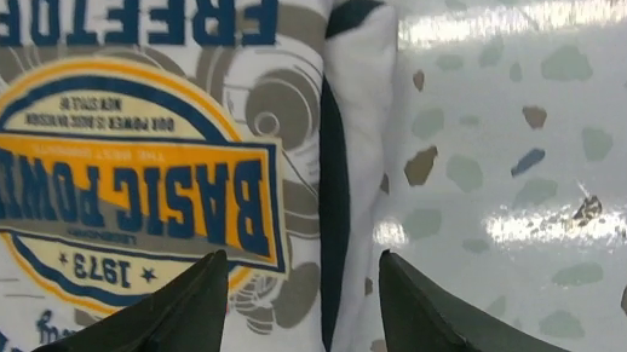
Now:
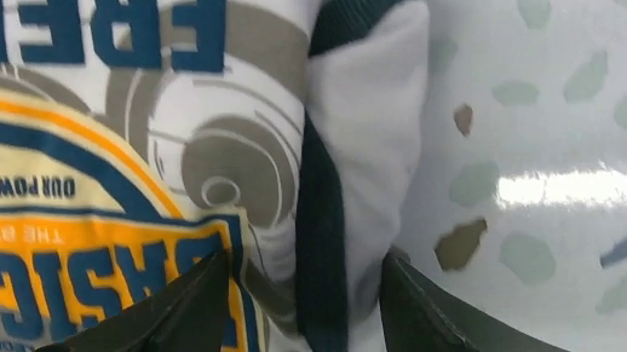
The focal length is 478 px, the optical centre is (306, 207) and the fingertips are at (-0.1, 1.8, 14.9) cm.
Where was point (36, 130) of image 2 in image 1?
[151, 87]
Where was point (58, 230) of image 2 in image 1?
[161, 152]
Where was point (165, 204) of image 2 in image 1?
[231, 133]
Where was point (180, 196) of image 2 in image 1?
[242, 125]
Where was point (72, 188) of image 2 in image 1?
[172, 124]
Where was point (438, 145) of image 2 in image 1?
[404, 97]
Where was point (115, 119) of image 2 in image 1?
[201, 79]
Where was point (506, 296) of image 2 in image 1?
[453, 201]
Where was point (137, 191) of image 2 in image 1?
[212, 126]
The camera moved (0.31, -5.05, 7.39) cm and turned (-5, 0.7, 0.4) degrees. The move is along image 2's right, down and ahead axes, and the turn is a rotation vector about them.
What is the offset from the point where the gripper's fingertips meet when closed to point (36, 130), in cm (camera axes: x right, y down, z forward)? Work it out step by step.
Same point in image 1: (151, 87)
Lens distortion: small
Without the rotation = (151, 87) rotated by (5, -0.7, -0.4) degrees = (139, 42)
Shift in x = 139 - 36 = 103 px
Pixels from centre = 139 - 306 = -167 px
Depth = (focal length * move right - pixels from centre * move ahead) / shift = (478 * 0.31 - (-167) * 7.39) / 103 = (148.18 - (-1234.13)) / 103 = 1382.31 / 103 = 13.4 cm
Right of the camera = (x - centre x) * depth / focal length = (36 - 306) * 13.4 / 478 = -7.6 cm
Down from the camera = (y - centre y) * depth / focal length = (130 - 207) * 13.4 / 478 = -2.2 cm
Offset = (right, down, depth) - fingertips = (-7.6, -2.2, 13.4) - (-0.1, 1.8, 14.9) = (-7.5, -4.0, -1.5) cm
Is that point where the fingertips would close? no
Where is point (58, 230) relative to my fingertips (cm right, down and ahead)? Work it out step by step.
Same point in image 1: (161, 152)
Lens distortion: small
Without the rotation = (161, 152) rotated by (5, -0.7, -0.4) degrees = (152, 110)
Shift in y = 110 - 230 = -120 px
Pixels from centre = 110 - 207 = -97 px
Depth = (focal length * move down - pixels from centre * move ahead) / shift = (478 * (-5.05) - (-97) * 7.39) / (-120) = (-2413.9 - (-716.83)) / (-120) = -1697.07 / (-120) = 14.1 cm
Right of the camera = (x - centre x) * depth / focal length = (58 - 306) * 14.1 / 478 = -7.3 cm
Down from the camera = (y - centre y) * depth / focal length = (230 - 207) * 14.1 / 478 = 0.7 cm
Offset = (right, down, depth) - fingertips = (-7.3, 0.7, 14.1) - (-0.1, 1.8, 14.9) = (-7.2, -1.1, -0.8) cm
Is that point where the fingertips would close? no
